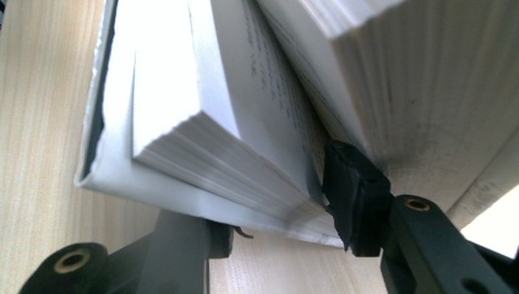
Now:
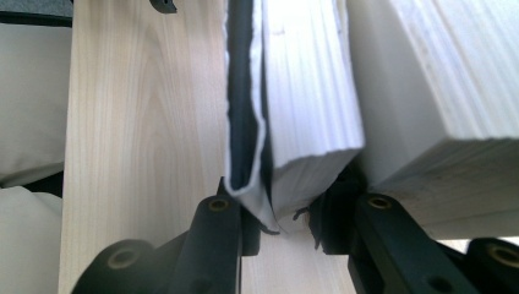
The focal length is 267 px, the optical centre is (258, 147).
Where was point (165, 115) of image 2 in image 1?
hidden
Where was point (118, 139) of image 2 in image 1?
[54, 155]
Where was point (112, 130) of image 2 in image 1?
[46, 144]
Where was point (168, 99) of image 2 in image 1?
hidden
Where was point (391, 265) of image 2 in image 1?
on the gripper
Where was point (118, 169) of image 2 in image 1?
[51, 195]
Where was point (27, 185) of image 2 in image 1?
out of view
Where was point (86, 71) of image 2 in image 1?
[16, 72]
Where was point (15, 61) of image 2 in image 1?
out of view
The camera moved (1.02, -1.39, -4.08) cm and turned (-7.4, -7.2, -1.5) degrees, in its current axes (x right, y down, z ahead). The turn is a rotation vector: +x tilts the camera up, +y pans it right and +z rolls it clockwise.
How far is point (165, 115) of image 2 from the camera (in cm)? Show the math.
In image 1: hidden, so can't triangulate
Depth by eye ≈ 24.1 cm
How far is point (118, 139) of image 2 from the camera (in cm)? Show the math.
In image 1: (54, 155)
Lens distortion: small
Corrected for the turn = (54, 155) rotated by (7.4, 7.2, 1.5) degrees = (102, 117)
Parallax in y = 117 - 139 = -22 px
Pixels from centre = 117 - 147 = -30 px
Depth = (focal length × move down - pixels from centre × move ahead) / parallax = (267 × (-1.39) - (-30) × (-4.08)) / (-22) = (-371.13 - 122.4) / (-22) = -493.53 / (-22) = 22.4 cm
